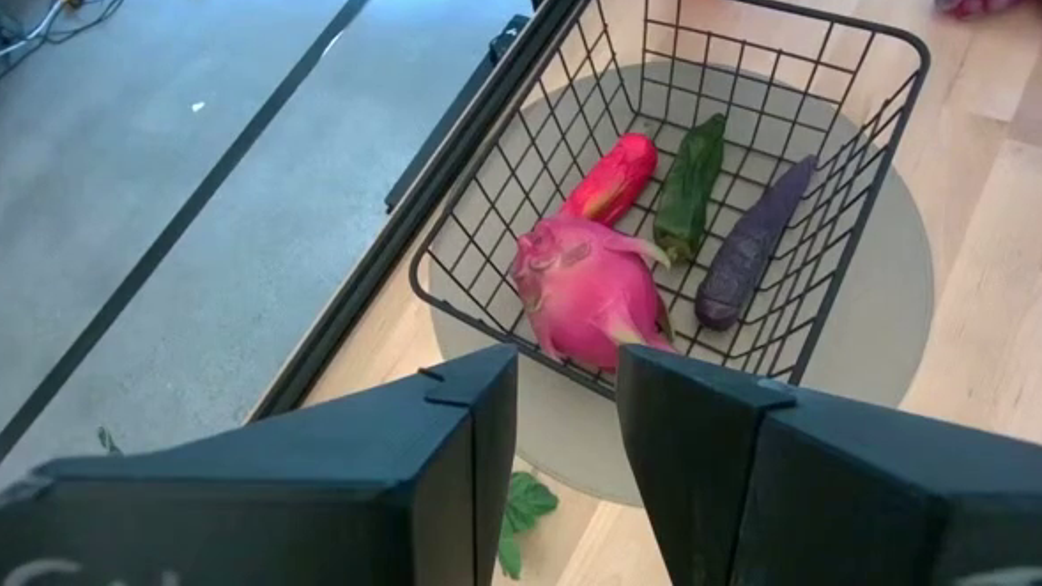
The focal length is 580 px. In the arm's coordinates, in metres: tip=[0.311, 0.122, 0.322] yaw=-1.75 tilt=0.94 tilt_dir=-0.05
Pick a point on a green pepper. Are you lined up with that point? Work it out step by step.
Green pepper: pixel (690, 188)
Spot straight below the gripper: (625, 567)
Gap right in the image ≈ 0.077 m
Gap up in the image ≈ 0.248 m
Image right, in the arm's axes = (cos(yaw), sin(yaw)) = (cos(-1.75), sin(-1.75)) = (-0.178, -0.984)
Image up, in the arm's axes = (-sin(yaw), cos(yaw)) = (0.984, -0.178)
Move = gap right × image right + gap up × image up = 0.077 × (-0.178, -0.984) + 0.248 × (0.984, -0.178) = (0.230, -0.120) m
Goal = tip + move = (0.311, 0.122) + (0.230, -0.120) = (0.541, 0.002) m
Distance to move = √(0.230² + (-0.120)²) = 0.259 m
Lined up (within 0.02 m)? 0.259 ≥ 0.02, so no
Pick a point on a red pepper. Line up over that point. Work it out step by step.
Red pepper: pixel (614, 176)
Spot straight below the gripper: (625, 567)
Gap right in the image ≈ 0.022 m
Gap up in the image ≈ 0.267 m
Image right, in the arm's axes = (cos(yaw), sin(yaw)) = (cos(-1.75), sin(-1.75)) = (-0.178, -0.984)
Image up, in the arm's axes = (-sin(yaw), cos(yaw)) = (0.984, -0.178)
Move = gap right × image right + gap up × image up = 0.022 × (-0.178, -0.984) + 0.267 × (0.984, -0.178) = (0.259, -0.069) m
Goal = tip + move = (0.311, 0.122) + (0.259, -0.069) = (0.570, 0.053) m
Distance to move = √(0.259² + (-0.069)²) = 0.268 m
Already lined up (within 0.02 m)? 0.268 ≥ 0.02, so no
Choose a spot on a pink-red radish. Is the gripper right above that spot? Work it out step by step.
Pink-red radish: pixel (593, 285)
Spot straight below the gripper: (625, 567)
Gap right in the image ≈ -0.002 m
Gap up in the image ≈ 0.144 m
Image right, in the arm's axes = (cos(yaw), sin(yaw)) = (cos(-1.75), sin(-1.75)) = (-0.178, -0.984)
Image up, in the arm's axes = (-sin(yaw), cos(yaw)) = (0.984, -0.178)
Move = gap right × image right + gap up × image up = -0.002 × (-0.178, -0.984) + 0.144 × (0.984, -0.178) = (0.142, -0.024) m
Goal = tip + move = (0.311, 0.122) + (0.142, -0.024) = (0.453, 0.098) m
Distance to move = √(0.142² + (-0.024)²) = 0.144 m
Lined up (within 0.02 m)? 0.144 ≥ 0.02, so no
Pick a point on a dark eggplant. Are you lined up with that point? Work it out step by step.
Dark eggplant: pixel (752, 243)
Spot straight below the gripper: (625, 567)
Gap right in the image ≈ 0.112 m
Gap up in the image ≈ 0.196 m
Image right, in the arm's axes = (cos(yaw), sin(yaw)) = (cos(-1.75), sin(-1.75)) = (-0.178, -0.984)
Image up, in the arm's axes = (-sin(yaw), cos(yaw)) = (0.984, -0.178)
Move = gap right × image right + gap up × image up = 0.112 × (-0.178, -0.984) + 0.196 × (0.984, -0.178) = (0.173, -0.145) m
Goal = tip + move = (0.311, 0.122) + (0.173, -0.145) = (0.484, -0.023) m
Distance to move = √(0.173² + (-0.145)²) = 0.226 m
Lined up (within 0.02 m)? 0.226 ≥ 0.02, so no
